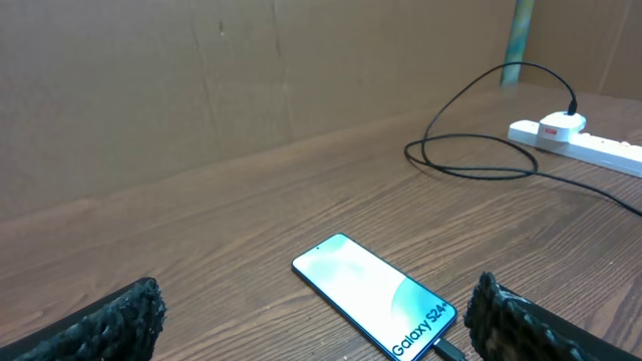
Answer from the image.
Query: Does the phone near (402, 316) appear on the left or right relative to the tool tip?
Options: left | right
Result: right
Query: Looking down the gripper's axis, how far ahead of the tips is the phone near (402, 316)?
Options: 12.9 centimetres | 24.3 centimetres | 45.5 centimetres | 85.5 centimetres
Result: 12.9 centimetres
